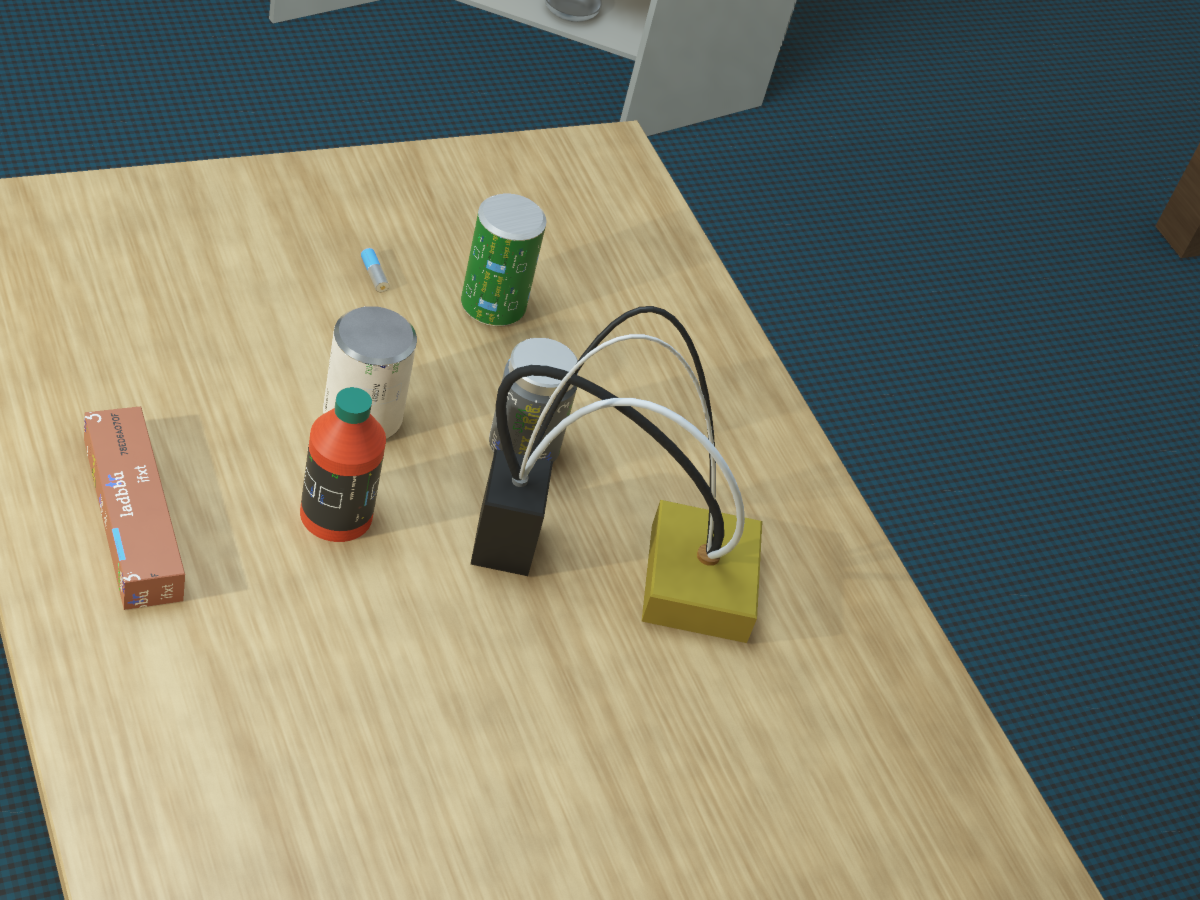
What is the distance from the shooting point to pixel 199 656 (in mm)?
1592

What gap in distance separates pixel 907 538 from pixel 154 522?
1.404 metres

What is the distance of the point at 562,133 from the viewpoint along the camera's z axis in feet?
7.074

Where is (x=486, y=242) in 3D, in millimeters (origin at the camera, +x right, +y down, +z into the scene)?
(-108, -197, 1852)

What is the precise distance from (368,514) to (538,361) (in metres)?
0.204

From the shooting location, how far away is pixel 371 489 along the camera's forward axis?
1.671 metres

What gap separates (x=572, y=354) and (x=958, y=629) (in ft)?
3.639

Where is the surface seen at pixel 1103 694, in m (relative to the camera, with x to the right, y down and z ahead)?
(0.685, 0.333, 2.648)

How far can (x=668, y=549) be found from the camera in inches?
67.69

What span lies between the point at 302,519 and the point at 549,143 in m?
0.623

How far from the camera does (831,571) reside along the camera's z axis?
5.886 ft

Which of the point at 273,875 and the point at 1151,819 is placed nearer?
the point at 273,875

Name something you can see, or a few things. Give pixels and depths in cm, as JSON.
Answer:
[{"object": "can", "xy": [503, 259], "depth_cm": 185.7}]

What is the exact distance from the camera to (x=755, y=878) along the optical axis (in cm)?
155.4

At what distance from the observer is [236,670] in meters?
1.590

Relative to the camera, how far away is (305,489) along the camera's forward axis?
168.1 centimetres

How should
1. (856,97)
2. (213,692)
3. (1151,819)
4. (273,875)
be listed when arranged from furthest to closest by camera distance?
(856,97) → (1151,819) → (213,692) → (273,875)

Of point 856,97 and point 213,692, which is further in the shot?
point 856,97
